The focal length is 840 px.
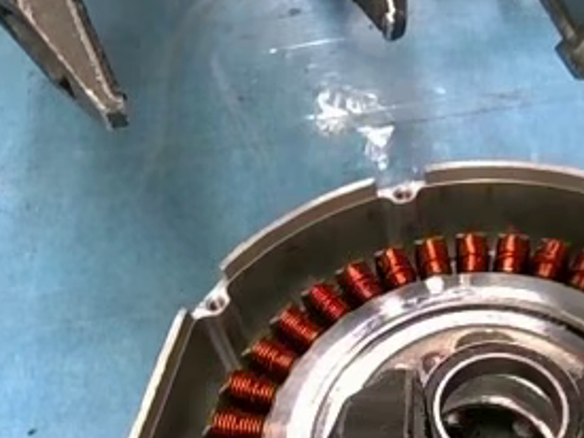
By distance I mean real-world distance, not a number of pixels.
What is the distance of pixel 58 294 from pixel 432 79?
93 mm

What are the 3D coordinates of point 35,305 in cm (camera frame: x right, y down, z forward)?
(-4.8, 1.7, 16.5)

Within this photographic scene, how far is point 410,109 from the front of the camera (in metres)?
0.19

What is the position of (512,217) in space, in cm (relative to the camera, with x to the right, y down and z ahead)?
(3.4, 0.0, 12.7)

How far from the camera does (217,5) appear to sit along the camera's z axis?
8.83 inches

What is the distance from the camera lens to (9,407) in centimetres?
15.0

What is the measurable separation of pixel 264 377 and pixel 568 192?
0.05 m

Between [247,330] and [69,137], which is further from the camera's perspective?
[69,137]

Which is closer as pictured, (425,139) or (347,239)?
(347,239)

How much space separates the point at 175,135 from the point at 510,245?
9.5 centimetres

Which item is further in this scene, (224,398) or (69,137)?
(69,137)

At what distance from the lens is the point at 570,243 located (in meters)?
0.13

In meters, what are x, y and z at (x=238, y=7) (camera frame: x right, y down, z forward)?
(-0.012, -0.052, 0.223)

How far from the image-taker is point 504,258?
11.7cm

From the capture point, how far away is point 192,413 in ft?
0.39

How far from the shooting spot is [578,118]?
180 mm

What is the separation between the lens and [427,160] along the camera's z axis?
0.18 m

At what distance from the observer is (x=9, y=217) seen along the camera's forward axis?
182mm

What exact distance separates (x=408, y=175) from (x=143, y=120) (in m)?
0.06

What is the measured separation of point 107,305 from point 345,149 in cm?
5.8

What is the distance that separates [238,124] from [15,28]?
0.07 m
